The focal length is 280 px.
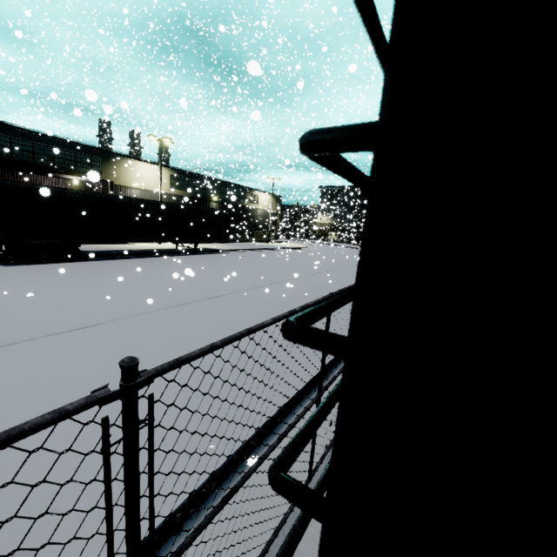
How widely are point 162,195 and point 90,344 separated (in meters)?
27.4

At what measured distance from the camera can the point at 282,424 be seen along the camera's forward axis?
436 cm

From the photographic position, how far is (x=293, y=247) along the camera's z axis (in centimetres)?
3816

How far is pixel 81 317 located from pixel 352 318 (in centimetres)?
916

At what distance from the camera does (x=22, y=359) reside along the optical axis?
4.82 meters

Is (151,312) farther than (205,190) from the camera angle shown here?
No

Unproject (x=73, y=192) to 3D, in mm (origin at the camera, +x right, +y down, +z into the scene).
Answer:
(-10907, -4562, 14820)

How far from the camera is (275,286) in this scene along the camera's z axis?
12289 mm

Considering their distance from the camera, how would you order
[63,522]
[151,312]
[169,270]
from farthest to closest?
[169,270] > [151,312] > [63,522]

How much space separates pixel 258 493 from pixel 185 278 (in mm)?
11739

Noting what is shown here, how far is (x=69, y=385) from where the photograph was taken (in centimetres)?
420

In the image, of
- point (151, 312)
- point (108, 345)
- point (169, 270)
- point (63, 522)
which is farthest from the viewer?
point (169, 270)

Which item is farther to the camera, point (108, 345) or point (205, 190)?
point (205, 190)

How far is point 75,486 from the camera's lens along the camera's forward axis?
268cm

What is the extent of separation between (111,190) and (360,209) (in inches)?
2645

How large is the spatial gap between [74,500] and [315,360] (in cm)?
408

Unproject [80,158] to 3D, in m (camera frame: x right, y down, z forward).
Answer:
(-16.30, -9.85, 22.92)

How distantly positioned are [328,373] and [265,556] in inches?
153

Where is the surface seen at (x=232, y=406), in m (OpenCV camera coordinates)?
(-0.66, 1.87, 4.05)

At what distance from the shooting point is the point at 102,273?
13188 millimetres

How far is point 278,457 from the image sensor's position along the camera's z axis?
0.66 meters

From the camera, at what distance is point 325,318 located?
8406 millimetres

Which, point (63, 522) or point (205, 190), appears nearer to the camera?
point (63, 522)
